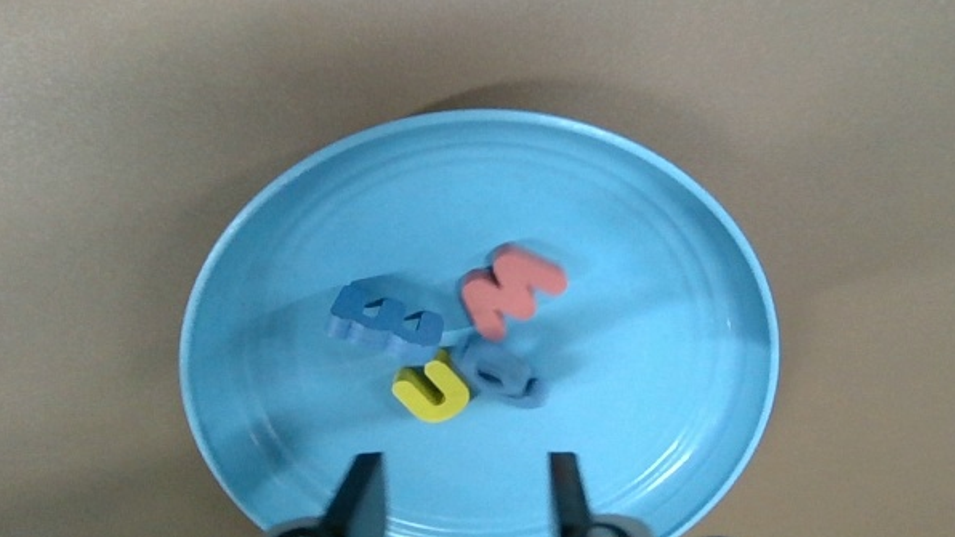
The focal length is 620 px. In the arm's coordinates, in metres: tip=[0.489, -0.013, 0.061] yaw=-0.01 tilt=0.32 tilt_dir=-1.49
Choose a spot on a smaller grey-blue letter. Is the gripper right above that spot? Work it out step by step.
Smaller grey-blue letter: pixel (511, 379)
Going straight down, the gripper lands at: (468, 354)
Error right in the picture ≈ 0.015 m
Error up in the picture ≈ -0.009 m
Picture right, in the arm's axes = (cos(yaw), sin(yaw)) = (cos(-0.01), sin(-0.01)) = (1.000, -0.010)
Picture up, in the arm's axes = (-sin(yaw), cos(yaw)) = (0.010, 1.000)
Move = error right × picture right + error up × picture up = 0.015 × (1.000, -0.010) + (-0.009) × (0.010, 1.000) = (0.015, -0.009) m
Target = tip + move = (0.489, -0.013) + (0.015, -0.009) = (0.504, -0.022) m
Distance to move = √(0.015² + (-0.009)²) = 0.017 m
Lined up (within 0.02 m)? 0.017 < 0.02, so yes
